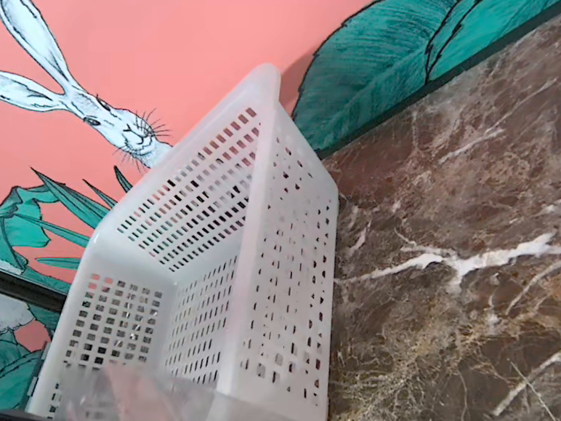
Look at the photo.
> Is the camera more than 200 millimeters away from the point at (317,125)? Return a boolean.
True
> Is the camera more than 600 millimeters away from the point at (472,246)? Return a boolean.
False
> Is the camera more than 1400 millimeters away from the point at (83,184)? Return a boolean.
False
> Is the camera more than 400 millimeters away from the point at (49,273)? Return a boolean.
True
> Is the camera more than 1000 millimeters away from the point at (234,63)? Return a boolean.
False
